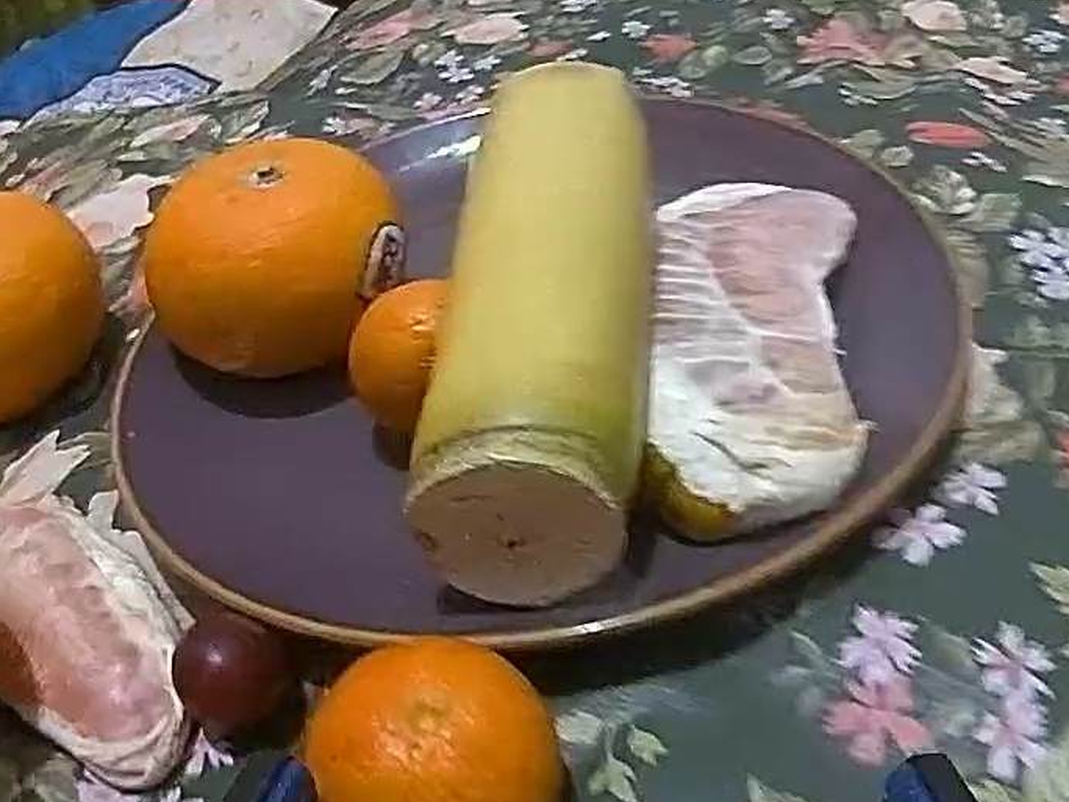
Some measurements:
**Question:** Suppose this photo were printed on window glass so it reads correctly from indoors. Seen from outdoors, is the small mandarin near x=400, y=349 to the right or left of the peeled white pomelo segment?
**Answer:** right

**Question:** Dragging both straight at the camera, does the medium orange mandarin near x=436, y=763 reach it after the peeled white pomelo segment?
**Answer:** no

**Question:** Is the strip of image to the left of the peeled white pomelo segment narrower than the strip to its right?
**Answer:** no

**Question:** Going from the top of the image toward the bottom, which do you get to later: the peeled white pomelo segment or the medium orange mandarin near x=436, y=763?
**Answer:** the medium orange mandarin

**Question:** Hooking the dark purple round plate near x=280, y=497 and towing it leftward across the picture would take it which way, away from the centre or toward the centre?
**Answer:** away from the centre

